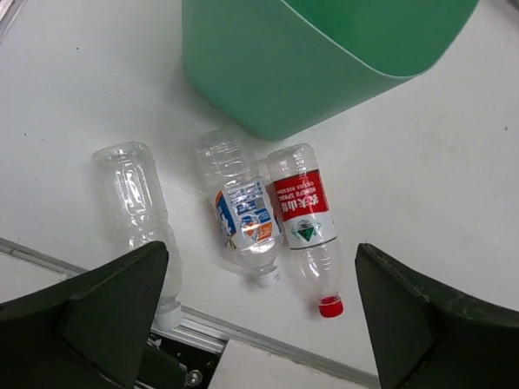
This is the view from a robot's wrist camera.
Question: In the camera's view, shifting the gripper which way, right or left, would narrow the sideways gap to the red-labelled bottle at (302, 208)?
Answer: Right.

Question: Taking the gripper as zero, is the red-labelled bottle at (302, 208)'s sideways error toward the camera's right or left?
Answer: Right.

